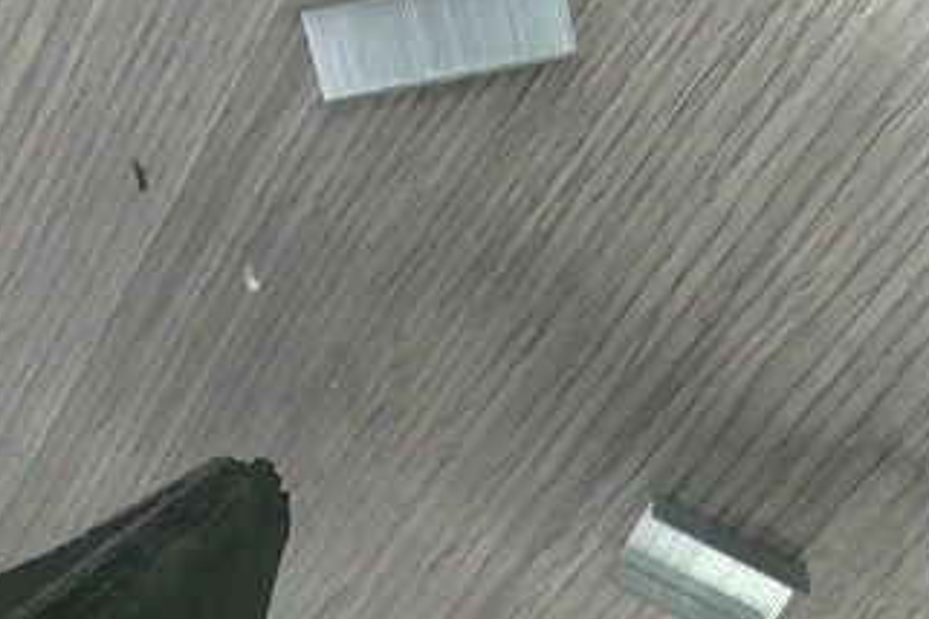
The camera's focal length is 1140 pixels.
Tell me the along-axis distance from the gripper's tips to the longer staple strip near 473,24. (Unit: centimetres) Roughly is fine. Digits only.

4

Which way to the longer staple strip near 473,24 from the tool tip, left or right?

left

